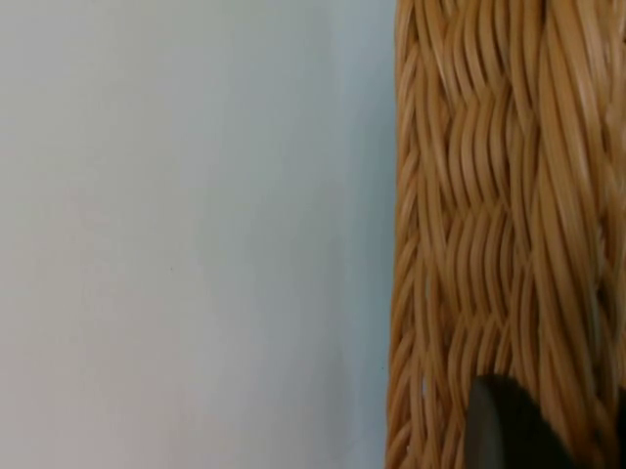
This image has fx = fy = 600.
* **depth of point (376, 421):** 33.0 centimetres.
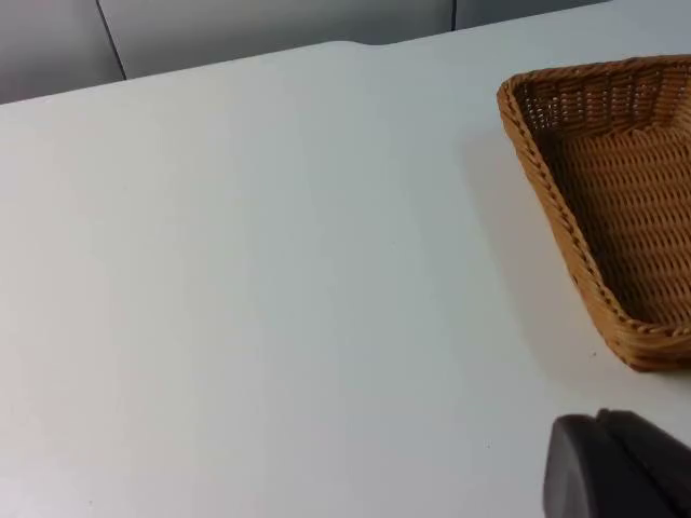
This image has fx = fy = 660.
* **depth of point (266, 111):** 68.1 centimetres.
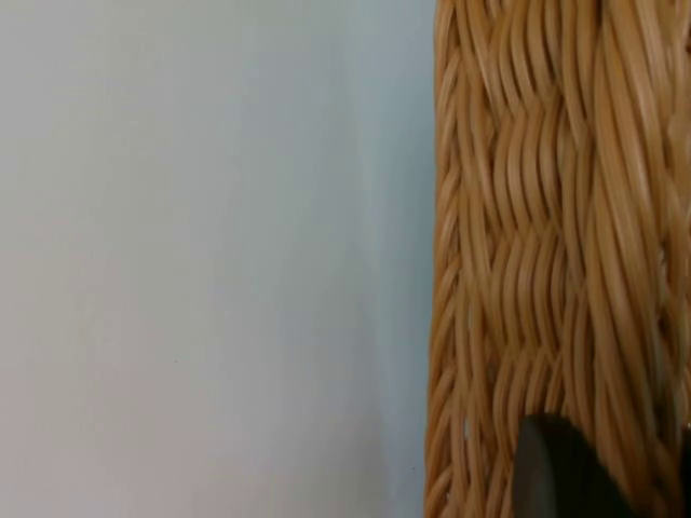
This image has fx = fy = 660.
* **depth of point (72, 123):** 24.2 centimetres.
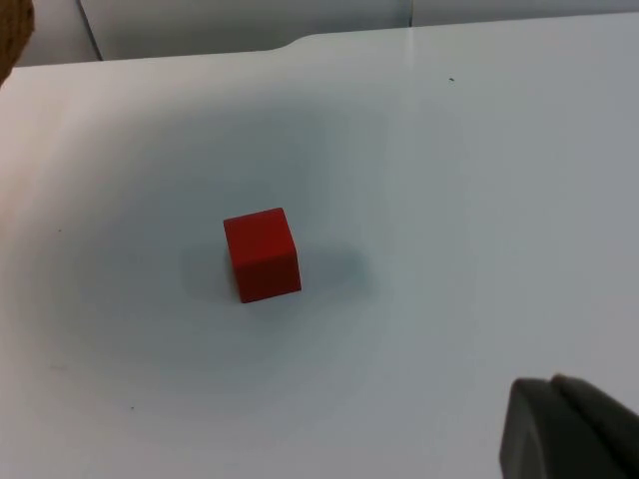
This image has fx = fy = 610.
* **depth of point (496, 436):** 40.6 centimetres.
